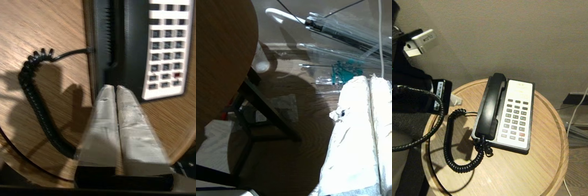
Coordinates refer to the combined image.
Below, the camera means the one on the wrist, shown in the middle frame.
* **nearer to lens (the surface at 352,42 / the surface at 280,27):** the surface at 352,42
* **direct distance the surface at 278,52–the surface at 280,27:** 0.129m
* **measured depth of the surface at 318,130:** 0.764m
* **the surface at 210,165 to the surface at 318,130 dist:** 0.353m
